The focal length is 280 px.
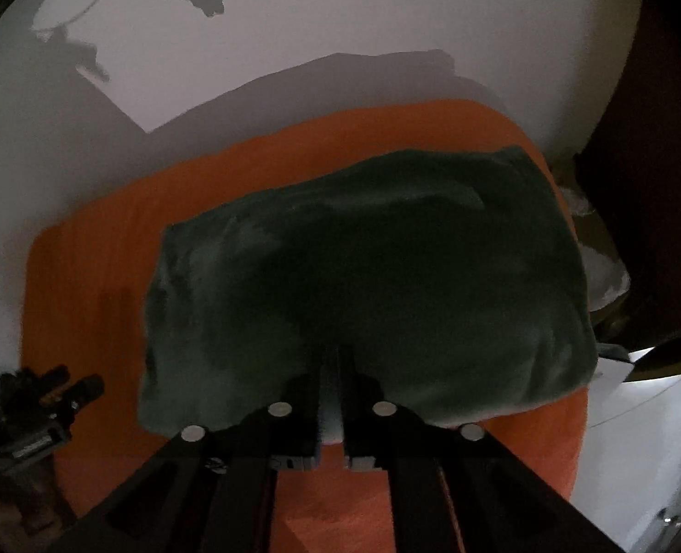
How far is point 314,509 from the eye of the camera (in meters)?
0.259

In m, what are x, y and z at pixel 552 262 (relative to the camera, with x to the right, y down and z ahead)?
(0.232, -0.017, 0.246)

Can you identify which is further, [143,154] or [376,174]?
[143,154]

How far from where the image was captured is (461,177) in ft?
0.981

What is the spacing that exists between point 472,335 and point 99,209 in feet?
2.803

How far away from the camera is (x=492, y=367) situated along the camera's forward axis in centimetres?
22.9

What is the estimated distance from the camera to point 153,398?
0.276 metres

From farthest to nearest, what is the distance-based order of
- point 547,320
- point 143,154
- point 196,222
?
point 143,154 > point 196,222 > point 547,320

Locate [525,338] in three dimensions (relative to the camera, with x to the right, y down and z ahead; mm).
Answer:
(181, 60, 229)

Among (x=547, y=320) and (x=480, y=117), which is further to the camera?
(x=480, y=117)

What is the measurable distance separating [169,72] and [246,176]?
0.976 feet

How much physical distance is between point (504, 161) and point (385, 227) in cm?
18.7

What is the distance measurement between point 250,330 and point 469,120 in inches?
20.05

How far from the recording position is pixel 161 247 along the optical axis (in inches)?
14.76

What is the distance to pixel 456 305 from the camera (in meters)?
0.261

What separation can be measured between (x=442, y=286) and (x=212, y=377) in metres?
0.273

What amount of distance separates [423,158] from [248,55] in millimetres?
383

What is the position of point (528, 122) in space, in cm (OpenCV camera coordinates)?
(48.7, -39.9, 53.0)

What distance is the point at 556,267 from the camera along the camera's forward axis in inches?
9.60

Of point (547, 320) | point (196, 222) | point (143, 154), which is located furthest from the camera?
point (143, 154)

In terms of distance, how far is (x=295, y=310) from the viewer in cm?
29.7

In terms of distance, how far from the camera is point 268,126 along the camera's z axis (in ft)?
1.832

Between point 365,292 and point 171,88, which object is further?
point 171,88
